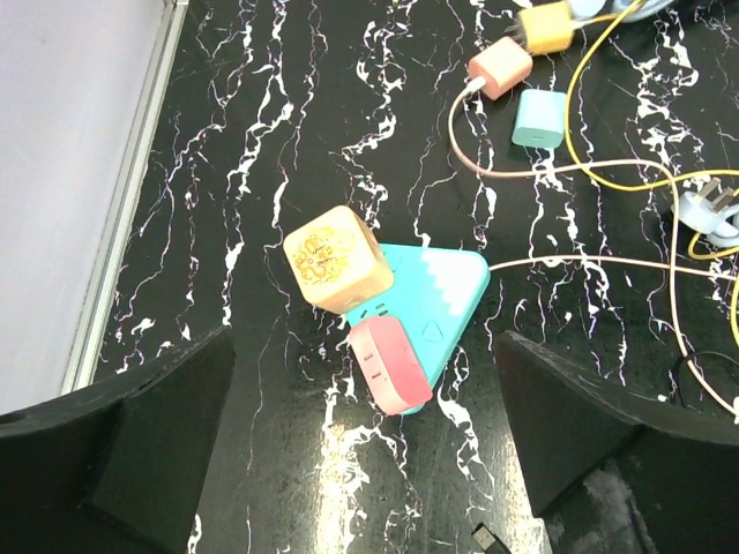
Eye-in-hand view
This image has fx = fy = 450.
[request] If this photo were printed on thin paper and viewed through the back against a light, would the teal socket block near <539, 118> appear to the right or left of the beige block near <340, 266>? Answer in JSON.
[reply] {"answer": "left"}
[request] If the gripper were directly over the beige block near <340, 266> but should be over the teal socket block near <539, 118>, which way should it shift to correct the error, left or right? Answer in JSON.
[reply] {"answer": "right"}
